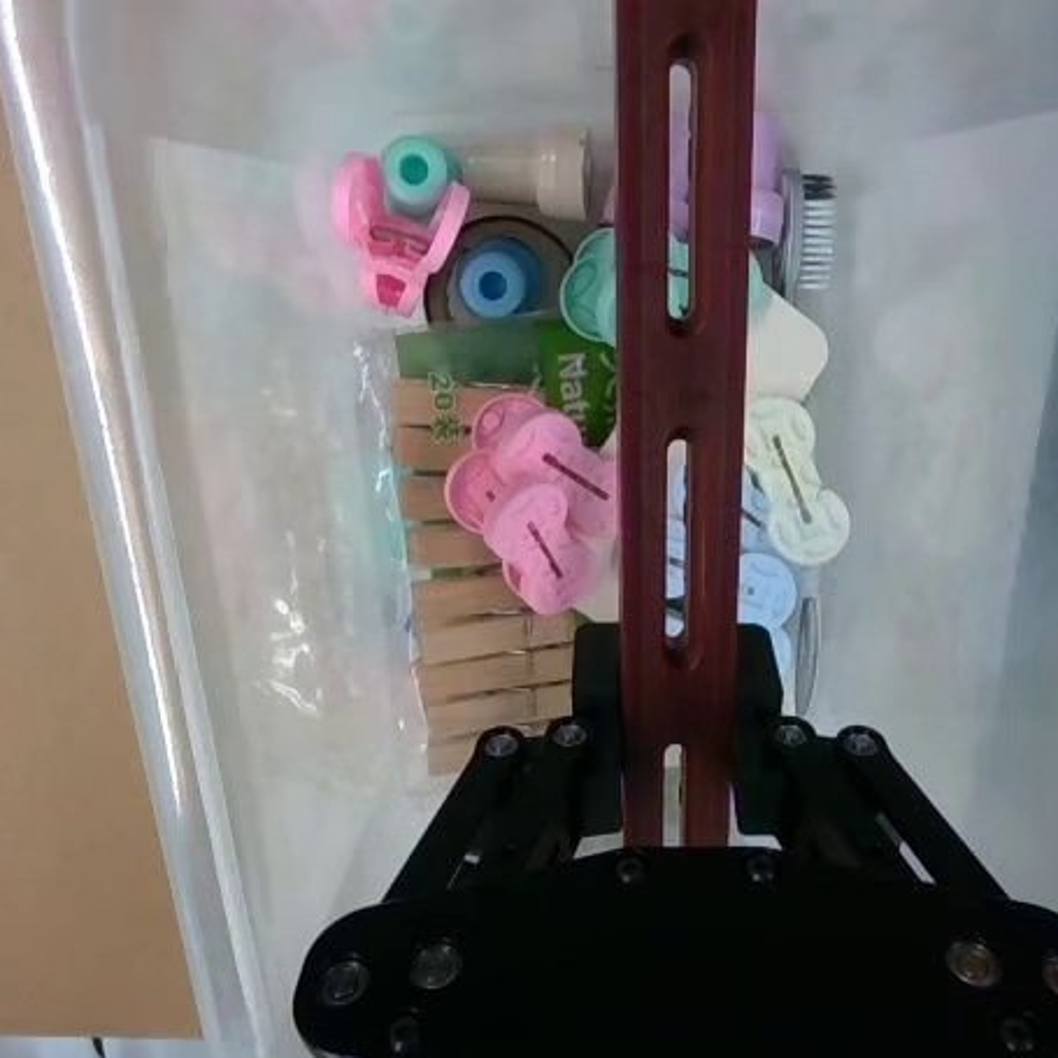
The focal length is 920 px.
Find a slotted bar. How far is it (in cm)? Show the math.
Location: (684, 349)
Endpoints: (622, 423), (742, 423)
Size in pixels = 742 − 622 = 120 px
True size ≈ 1.9 cm
Depth = focal length × true size / size in pixels = 920 × 1.9 / 120 = 14.6 cm
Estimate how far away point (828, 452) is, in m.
0.305
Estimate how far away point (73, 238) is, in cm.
15.9
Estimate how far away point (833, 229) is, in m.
0.279
